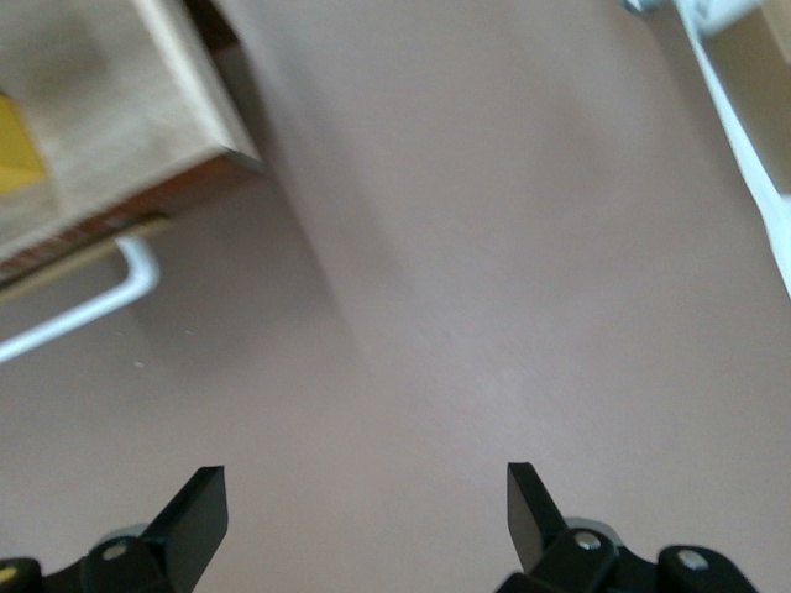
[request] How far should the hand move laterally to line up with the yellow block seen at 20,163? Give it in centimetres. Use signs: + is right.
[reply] -21.0
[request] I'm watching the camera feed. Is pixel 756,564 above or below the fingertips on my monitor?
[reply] below
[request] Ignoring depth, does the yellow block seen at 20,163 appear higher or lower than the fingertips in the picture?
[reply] higher
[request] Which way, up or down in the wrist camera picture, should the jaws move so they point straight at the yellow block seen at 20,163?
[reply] up
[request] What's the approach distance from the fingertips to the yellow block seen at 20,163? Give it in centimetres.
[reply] 13.1
